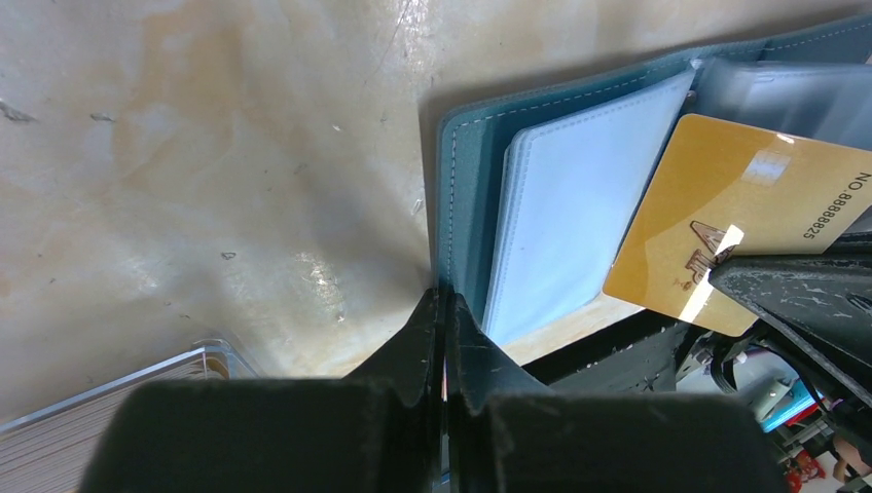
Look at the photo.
<question>Measure the gap from the fingertips to the card holder at (582, 158). Reply in plain English.</question>
<answer>The fingertips are 6.5 cm from the card holder at (582, 158).</answer>
<question>I'm aiming for the yellow-orange VIP credit card at (758, 192): left or right from here? Reply in plain English.</question>
<answer>right</answer>
<question>Along the approach direction, how far must the gripper still advance to reach the yellow-orange VIP credit card at (758, 192)? Reply in plain English.</question>
<answer>1.5 cm more.</answer>
